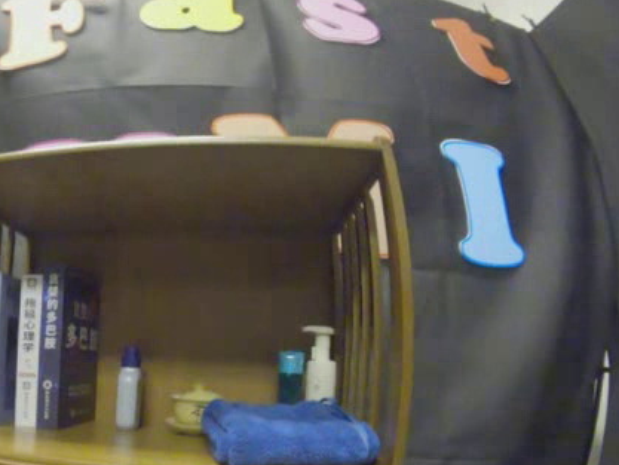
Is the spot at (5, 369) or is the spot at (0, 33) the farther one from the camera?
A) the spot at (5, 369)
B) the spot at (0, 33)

B

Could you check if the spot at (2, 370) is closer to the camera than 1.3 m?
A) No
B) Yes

B

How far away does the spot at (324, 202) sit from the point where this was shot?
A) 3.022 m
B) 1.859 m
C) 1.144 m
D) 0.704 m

D

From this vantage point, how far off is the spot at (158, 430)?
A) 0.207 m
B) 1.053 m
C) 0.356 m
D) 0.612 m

D

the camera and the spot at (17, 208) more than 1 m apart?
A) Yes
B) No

B

